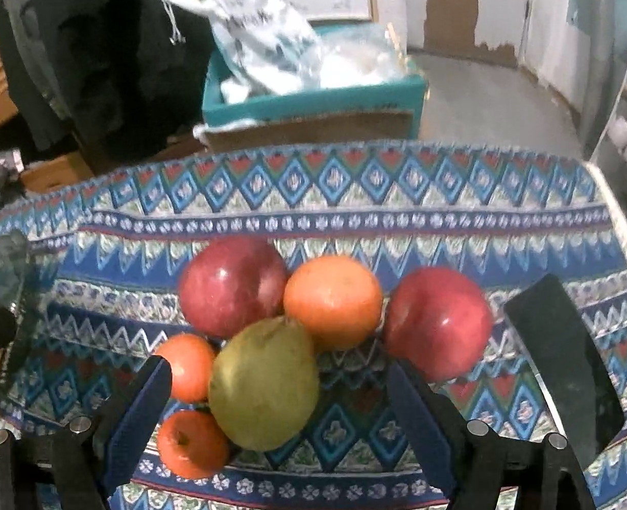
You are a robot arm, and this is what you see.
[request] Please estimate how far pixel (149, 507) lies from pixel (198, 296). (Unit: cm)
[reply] 15.6 centimeters
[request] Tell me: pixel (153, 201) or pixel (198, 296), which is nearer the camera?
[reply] pixel (198, 296)
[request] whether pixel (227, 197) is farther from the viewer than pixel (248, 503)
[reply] yes
